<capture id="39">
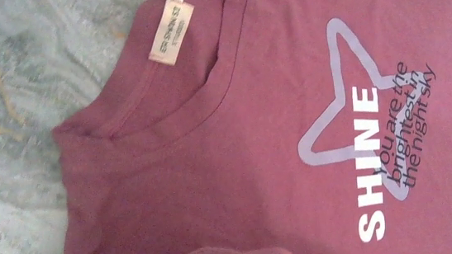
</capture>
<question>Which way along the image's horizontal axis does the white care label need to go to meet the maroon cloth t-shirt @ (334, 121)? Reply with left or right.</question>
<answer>right</answer>
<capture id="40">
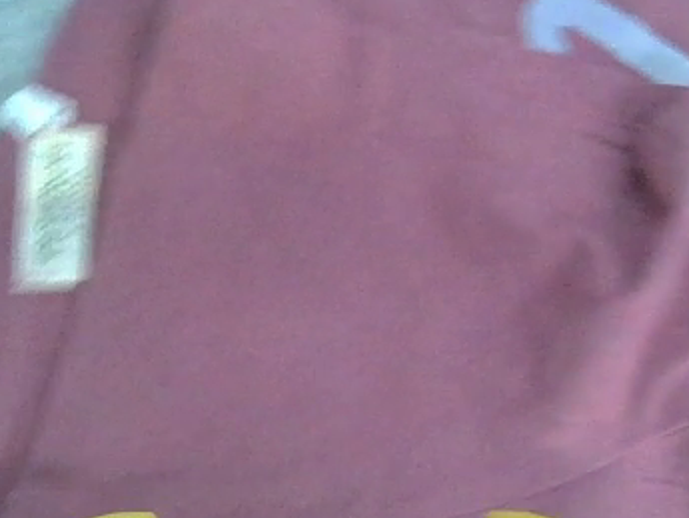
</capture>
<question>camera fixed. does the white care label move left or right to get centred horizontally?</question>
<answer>right</answer>
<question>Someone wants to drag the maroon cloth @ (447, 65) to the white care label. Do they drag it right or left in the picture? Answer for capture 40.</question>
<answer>left</answer>
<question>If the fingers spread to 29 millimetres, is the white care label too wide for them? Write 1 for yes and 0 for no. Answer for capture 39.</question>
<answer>0</answer>
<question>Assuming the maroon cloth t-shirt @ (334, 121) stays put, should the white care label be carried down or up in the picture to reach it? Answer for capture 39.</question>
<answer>down</answer>
